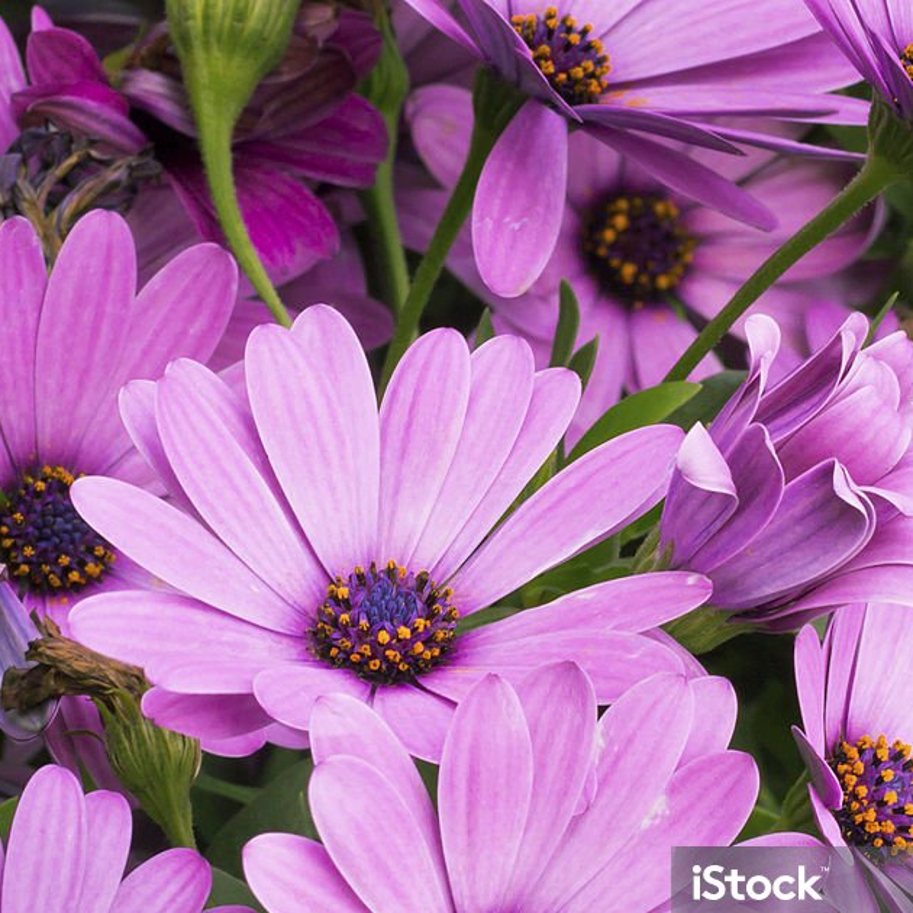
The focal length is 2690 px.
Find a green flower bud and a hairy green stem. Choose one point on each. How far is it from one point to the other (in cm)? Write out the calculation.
Green flower bud: at (122, 725), depth ≈ 24.9 cm
Hairy green stem: at (454, 212), depth ≈ 29.4 cm
Gap across the image ≈ 6.3 cm
Depth gap = 29.4 - 24.9 = 4.5 cm
Straight-line distance = √(gap across the image² + depth gap²) = √(6.3² + 4.5²) = 7.7 cm
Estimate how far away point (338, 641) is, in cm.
24.9
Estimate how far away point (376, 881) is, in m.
0.226
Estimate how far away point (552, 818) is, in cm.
23.4
